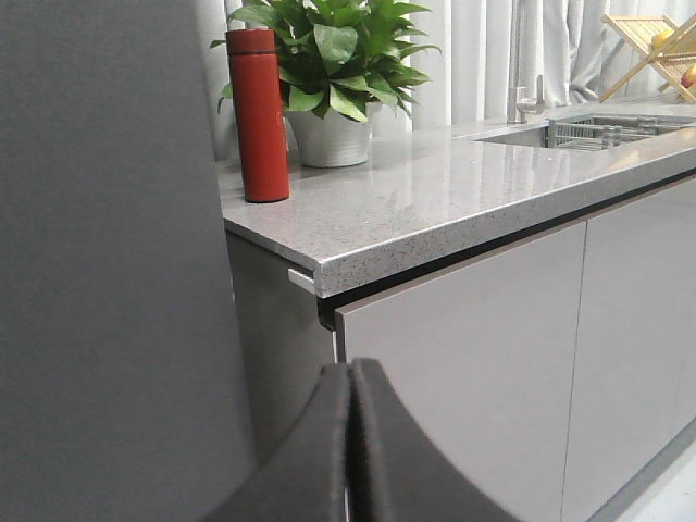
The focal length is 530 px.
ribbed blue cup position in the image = not in frame
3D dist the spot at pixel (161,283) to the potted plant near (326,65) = 55.3 cm
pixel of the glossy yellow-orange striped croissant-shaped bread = not visible
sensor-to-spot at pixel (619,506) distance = 125.6 cm
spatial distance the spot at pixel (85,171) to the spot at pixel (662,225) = 104.5 cm
